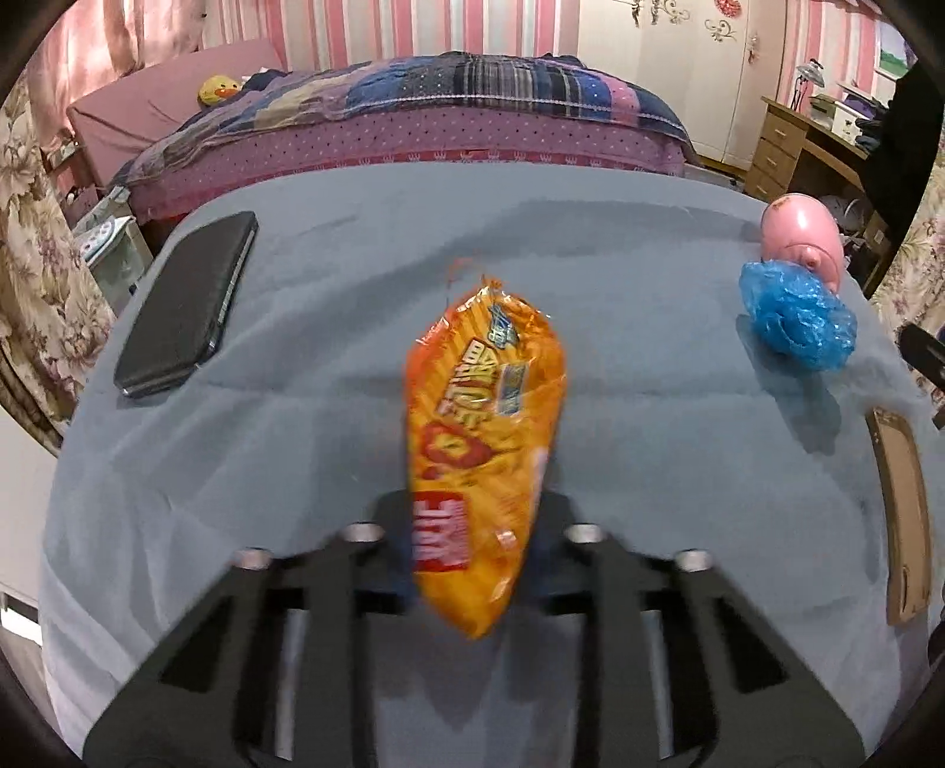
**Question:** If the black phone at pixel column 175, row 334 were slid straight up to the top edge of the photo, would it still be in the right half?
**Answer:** No

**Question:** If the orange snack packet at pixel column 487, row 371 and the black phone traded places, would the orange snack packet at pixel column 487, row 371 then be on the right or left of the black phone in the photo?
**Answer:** Left

